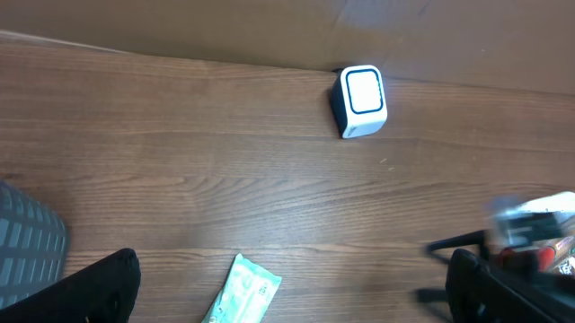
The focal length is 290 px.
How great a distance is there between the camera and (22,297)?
322 mm

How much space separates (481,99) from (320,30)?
471mm

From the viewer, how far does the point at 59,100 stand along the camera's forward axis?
20.44 inches

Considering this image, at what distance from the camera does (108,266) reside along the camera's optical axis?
0.076 meters

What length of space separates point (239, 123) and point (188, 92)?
0.119m

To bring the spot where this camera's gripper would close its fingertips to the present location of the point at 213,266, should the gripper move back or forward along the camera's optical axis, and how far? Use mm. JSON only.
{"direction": "forward", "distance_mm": 383}

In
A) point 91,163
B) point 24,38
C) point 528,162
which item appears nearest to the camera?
point 91,163

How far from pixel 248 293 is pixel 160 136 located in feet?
1.037

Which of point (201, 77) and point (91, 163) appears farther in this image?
point (201, 77)

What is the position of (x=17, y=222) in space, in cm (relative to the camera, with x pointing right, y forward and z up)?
(-29.0, 30.7, -6.4)

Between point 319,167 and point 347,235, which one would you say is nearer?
point 347,235

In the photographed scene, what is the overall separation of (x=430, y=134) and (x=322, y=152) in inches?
10.54

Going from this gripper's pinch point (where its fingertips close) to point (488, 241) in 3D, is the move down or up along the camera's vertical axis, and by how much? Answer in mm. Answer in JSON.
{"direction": "down", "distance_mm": 59}

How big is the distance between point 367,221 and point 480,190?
286 mm

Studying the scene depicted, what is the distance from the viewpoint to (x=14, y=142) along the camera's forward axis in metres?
0.481

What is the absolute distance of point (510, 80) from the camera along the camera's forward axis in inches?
28.40

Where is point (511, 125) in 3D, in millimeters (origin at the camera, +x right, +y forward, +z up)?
(557, 724, 94)

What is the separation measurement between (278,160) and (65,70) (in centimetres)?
43.3

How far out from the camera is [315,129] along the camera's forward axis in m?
0.605

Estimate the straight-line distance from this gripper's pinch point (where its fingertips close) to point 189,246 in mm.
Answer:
432

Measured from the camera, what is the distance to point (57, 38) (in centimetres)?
55.3

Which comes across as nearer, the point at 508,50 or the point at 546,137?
the point at 508,50

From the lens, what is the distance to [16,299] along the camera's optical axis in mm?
310

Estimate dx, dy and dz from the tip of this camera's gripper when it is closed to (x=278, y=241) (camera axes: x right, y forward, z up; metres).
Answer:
(-0.018, 0.417, -0.105)

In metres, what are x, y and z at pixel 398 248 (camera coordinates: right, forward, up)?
(0.207, 0.552, -0.164)

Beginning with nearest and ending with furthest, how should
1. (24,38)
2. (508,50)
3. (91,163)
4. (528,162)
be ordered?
(91,163), (24,38), (508,50), (528,162)

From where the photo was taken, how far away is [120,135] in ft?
1.706
